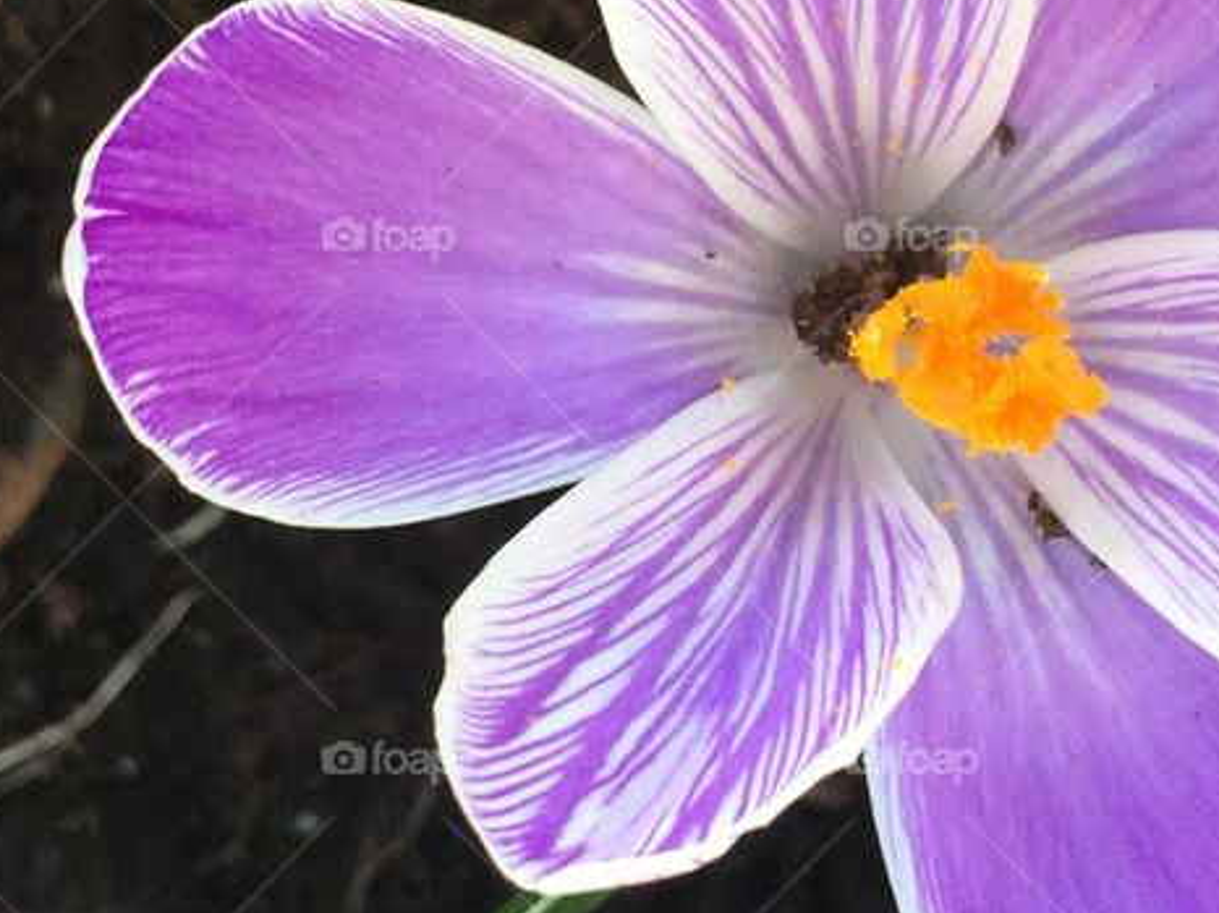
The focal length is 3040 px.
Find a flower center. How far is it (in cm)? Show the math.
Location: (979, 354)
Opposite edges: (869, 315), (1102, 396)
Apparent size = sqrt((1102 - 869)^2 + (396 - 315)^2) = 247 px
Real size ≈ 1.1 cm
Distance from the camera = focal length * real size / apparent size = 3040 * 1.1 / 247 = 13.5 cm
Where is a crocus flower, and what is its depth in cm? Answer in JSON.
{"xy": [971, 378], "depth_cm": 13.5}
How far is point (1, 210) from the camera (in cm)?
19.4
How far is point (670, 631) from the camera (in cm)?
13.8
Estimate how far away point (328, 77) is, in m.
0.133
